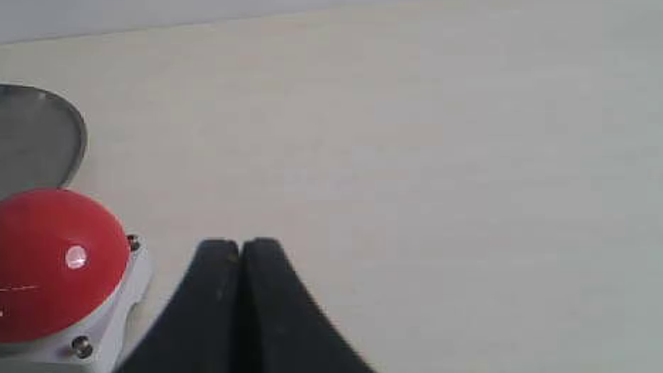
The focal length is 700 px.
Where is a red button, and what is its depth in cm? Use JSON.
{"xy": [41, 258], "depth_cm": 31.9}
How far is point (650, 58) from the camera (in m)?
0.50
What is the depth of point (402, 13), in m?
0.63
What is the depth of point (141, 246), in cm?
37.7
